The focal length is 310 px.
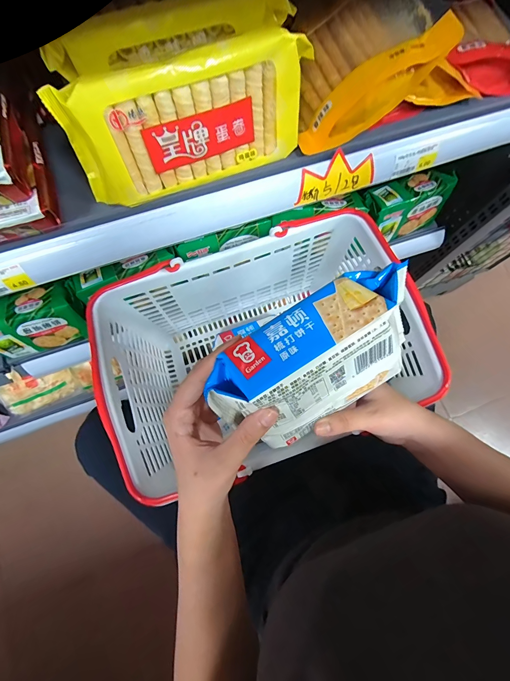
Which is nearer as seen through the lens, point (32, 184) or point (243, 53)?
point (243, 53)

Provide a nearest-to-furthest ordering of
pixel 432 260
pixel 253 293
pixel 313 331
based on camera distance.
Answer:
1. pixel 313 331
2. pixel 253 293
3. pixel 432 260

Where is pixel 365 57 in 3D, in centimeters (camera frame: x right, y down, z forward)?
(10.9, -27.9, 30.4)

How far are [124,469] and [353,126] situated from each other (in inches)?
18.81

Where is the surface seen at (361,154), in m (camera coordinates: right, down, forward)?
(0.124, -0.218, 0.361)

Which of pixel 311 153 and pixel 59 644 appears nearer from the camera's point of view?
pixel 311 153

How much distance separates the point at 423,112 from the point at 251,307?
1.339 ft

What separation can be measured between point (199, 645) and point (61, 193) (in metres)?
0.44

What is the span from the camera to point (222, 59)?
0.841 ft

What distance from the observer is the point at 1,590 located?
3.237ft

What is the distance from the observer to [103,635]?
127.9 cm

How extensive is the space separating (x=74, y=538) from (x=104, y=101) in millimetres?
1569

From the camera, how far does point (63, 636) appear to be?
45.98 inches

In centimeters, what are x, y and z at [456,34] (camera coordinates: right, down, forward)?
(18.1, -27.5, 27.8)

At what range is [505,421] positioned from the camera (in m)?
1.10

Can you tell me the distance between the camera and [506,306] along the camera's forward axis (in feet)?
4.01

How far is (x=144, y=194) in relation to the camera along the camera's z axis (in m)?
0.32

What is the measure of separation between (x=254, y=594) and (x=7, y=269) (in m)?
0.48

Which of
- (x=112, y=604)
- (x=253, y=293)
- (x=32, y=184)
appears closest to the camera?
(x=32, y=184)

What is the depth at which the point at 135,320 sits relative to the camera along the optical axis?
1.824 feet

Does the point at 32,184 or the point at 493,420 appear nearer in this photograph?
the point at 32,184

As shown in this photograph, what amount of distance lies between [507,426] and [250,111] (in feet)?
4.32

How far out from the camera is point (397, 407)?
280 mm
